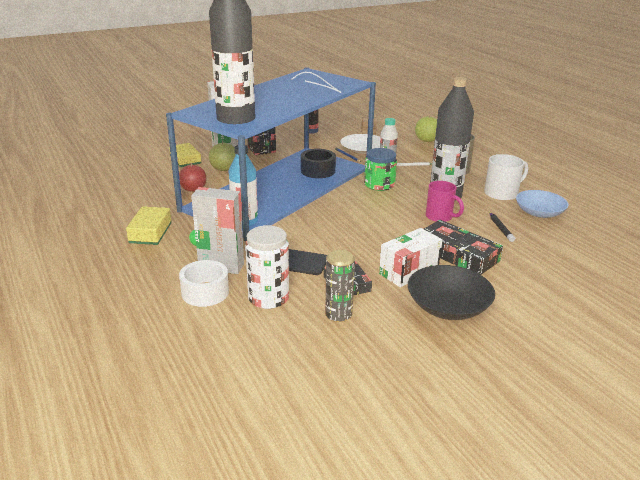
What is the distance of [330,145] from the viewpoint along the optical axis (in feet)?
6.469

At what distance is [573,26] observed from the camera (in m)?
3.592

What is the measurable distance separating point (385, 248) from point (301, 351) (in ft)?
0.996

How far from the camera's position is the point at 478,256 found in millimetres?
1330

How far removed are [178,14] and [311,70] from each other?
6.687 feet

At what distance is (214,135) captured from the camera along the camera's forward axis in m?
1.856

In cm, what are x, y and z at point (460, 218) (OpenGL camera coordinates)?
(35.0, 5.4, -156.5)

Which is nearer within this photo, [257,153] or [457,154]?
[457,154]

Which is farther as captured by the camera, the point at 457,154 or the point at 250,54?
the point at 457,154

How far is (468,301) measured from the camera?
1.252 meters

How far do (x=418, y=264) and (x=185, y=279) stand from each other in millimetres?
475

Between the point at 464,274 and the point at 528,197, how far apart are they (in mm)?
465

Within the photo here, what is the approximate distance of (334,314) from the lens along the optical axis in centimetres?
118.4

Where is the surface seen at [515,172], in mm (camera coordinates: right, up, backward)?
(504, 174, -1620)

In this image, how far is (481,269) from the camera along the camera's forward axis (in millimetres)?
1335

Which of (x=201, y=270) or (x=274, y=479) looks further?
(x=201, y=270)

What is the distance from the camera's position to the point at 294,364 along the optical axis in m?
1.092
